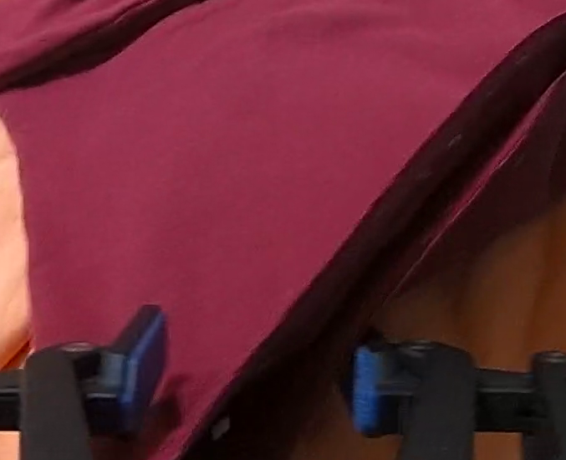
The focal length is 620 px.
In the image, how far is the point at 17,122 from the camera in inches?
11.93

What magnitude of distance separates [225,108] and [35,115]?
111mm

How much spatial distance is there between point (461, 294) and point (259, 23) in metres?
0.184

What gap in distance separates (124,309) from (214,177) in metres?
0.064

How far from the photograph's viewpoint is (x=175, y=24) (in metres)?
0.335

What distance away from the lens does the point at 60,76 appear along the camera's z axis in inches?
13.16

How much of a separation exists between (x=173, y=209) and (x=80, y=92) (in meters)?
0.122

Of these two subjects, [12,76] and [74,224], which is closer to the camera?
[74,224]

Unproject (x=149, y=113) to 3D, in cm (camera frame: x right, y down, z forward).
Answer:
(-6.1, -5.3, 28.1)

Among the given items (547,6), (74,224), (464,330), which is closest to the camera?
(464,330)

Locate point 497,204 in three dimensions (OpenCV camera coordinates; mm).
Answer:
(68, -7, 191)

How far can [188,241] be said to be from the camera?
0.219m

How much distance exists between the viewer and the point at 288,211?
0.708 feet

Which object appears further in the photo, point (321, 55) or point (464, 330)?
point (321, 55)

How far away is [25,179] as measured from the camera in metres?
0.263

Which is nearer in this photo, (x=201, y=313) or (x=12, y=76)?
(x=201, y=313)

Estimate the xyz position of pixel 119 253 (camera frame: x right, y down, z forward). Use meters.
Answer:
(-0.058, 0.009, 0.221)

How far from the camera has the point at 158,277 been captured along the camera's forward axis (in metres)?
0.211

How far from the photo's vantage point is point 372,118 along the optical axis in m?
0.240

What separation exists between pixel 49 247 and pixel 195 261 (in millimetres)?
61

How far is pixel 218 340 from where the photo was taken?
18.6cm

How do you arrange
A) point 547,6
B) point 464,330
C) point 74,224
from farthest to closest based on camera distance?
point 547,6, point 74,224, point 464,330

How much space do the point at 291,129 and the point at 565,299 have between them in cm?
12.3
